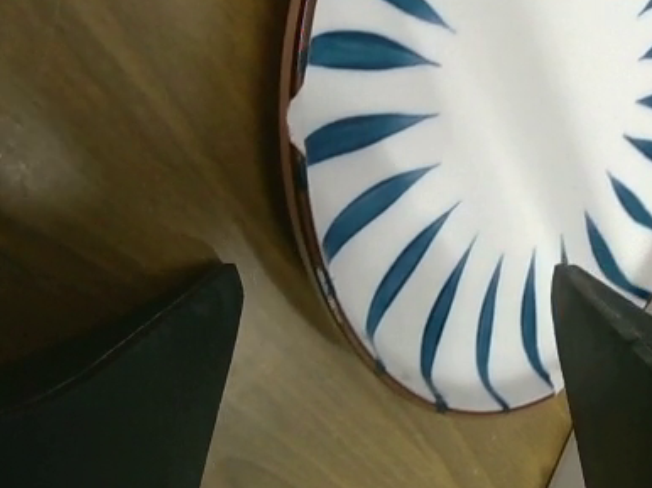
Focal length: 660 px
### The striped plate @ <509, 73> sideways from the fingers: how far? I need it in centimeters. Answer in JSON. Positive means right.
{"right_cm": 3.3}

### Moving forward 10cm along where it's aimed, does the hand stay short of the striped plate @ <509, 73>? Answer in JSON.
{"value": false}

